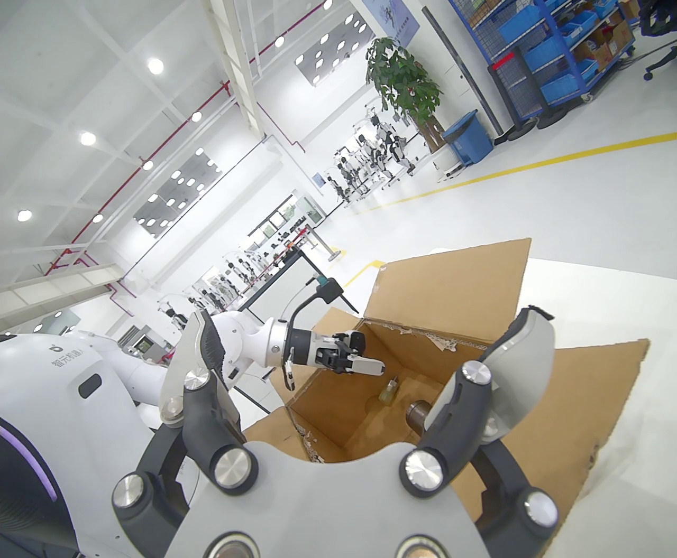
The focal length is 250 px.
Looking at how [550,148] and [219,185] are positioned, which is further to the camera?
[219,185]

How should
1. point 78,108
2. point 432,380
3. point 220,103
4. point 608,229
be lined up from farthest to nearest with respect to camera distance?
1. point 220,103
2. point 78,108
3. point 608,229
4. point 432,380

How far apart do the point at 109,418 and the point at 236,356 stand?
0.924 ft

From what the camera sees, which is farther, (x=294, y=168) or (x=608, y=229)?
(x=294, y=168)

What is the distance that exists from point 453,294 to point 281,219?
5837 millimetres

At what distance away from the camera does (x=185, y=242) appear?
597.8 cm

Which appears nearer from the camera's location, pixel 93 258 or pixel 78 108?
pixel 78 108

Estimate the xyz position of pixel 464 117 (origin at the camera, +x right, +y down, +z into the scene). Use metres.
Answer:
(1.559, -1.899, 3.024)

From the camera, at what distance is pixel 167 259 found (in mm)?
6004

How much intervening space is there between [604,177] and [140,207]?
7483 mm

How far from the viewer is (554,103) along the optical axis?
2543 mm

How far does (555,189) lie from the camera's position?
177.1 centimetres

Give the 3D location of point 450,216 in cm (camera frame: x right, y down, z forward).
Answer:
(118.8, -60.2, 264.9)

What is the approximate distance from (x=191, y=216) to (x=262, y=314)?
573.9 centimetres

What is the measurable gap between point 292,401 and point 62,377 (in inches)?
15.19

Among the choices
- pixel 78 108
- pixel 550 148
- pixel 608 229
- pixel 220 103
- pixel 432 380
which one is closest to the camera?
pixel 432 380

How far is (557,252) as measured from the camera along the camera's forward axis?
1357mm

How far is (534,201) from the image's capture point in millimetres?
1856

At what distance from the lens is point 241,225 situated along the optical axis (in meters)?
6.09

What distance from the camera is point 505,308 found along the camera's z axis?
27.0 centimetres

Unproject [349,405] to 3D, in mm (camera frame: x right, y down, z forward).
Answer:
(28, 261, 520)

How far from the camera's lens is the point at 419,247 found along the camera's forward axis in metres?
2.58

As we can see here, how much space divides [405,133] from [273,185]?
305.9cm
